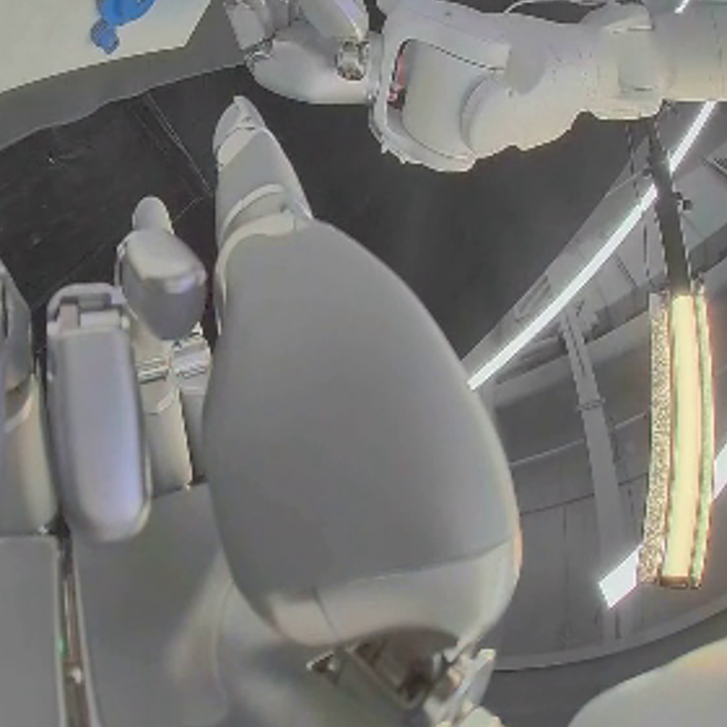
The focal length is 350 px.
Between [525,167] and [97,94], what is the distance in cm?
122.5

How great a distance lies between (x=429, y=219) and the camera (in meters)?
1.12

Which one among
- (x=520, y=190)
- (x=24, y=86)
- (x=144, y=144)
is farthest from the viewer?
(x=520, y=190)

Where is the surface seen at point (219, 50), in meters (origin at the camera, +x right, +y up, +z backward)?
(-0.196, 0.374, -0.400)

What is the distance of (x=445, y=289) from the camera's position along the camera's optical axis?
4.043ft

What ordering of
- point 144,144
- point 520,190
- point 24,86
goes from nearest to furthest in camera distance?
point 24,86 < point 144,144 < point 520,190

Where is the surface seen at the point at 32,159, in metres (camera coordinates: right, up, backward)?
(-0.742, 0.353, -0.488)

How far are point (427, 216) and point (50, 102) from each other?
1.06 meters

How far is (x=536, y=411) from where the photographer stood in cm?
297.1

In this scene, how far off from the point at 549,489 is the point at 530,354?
0.91m

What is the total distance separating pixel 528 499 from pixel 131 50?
11.073ft

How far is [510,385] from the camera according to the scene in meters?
3.09

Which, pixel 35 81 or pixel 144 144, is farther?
pixel 144 144

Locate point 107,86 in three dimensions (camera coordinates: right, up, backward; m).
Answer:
(-0.259, 0.231, -0.247)

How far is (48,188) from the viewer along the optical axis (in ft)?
1.74

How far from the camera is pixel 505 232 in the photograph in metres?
1.18

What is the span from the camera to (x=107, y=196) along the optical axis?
66.3 centimetres

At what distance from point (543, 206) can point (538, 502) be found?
2.36m

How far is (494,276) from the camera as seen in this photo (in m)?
1.24

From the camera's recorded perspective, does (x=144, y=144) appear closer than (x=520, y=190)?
Yes

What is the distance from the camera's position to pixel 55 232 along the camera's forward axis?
21.85 inches

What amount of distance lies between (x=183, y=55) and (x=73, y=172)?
1.735 ft
